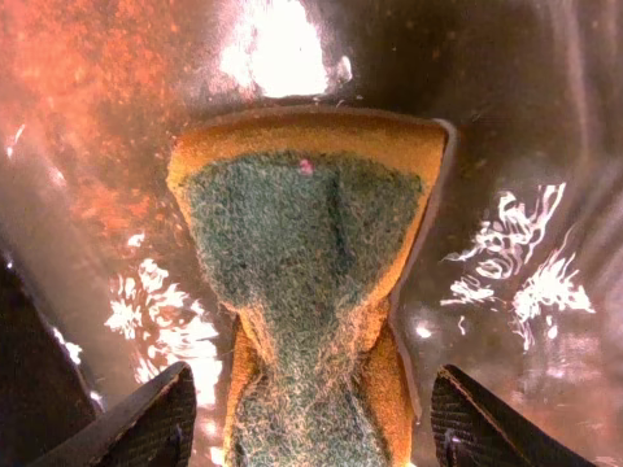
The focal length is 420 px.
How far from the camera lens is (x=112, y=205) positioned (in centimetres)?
10.9

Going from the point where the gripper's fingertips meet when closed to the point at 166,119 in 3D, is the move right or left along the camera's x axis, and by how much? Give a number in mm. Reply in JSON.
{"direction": "left", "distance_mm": 33}

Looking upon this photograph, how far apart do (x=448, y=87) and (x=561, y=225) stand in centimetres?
4.3

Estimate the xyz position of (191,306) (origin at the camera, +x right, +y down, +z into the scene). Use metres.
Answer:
(-0.035, 0.021, 0.121)

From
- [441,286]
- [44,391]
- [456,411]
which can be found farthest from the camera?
[44,391]

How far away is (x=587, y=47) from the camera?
0.08m

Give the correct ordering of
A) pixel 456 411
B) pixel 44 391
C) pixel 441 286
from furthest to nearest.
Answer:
pixel 44 391 → pixel 441 286 → pixel 456 411

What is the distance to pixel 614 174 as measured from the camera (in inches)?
3.59

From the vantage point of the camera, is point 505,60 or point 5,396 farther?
point 5,396

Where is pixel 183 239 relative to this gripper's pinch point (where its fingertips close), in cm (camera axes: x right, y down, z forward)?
(-3.4, -3.3, 1.6)

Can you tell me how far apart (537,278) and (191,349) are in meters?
0.10

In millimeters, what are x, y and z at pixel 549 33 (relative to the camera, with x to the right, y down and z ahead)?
(46, -39, 80)

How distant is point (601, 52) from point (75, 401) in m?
0.17

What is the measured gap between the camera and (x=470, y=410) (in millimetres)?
73

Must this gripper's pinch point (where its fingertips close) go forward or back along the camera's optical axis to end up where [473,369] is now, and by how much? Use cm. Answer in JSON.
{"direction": "forward", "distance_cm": 2.6}

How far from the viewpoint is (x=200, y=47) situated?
8.9 centimetres

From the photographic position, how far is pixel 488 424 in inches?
2.61

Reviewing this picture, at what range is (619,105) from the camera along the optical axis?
0.278 ft

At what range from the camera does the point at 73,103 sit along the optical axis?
3.83 inches

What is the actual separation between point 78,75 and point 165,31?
24mm

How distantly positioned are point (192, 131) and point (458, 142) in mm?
59

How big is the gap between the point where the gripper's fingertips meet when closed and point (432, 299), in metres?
0.04

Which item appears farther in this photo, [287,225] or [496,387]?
[496,387]

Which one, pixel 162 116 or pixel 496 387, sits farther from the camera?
pixel 496 387

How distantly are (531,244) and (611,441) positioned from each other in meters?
0.07

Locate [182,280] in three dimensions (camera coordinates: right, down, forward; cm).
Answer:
(-3.6, 1.3, 11.8)

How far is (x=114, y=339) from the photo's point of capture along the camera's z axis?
0.429ft
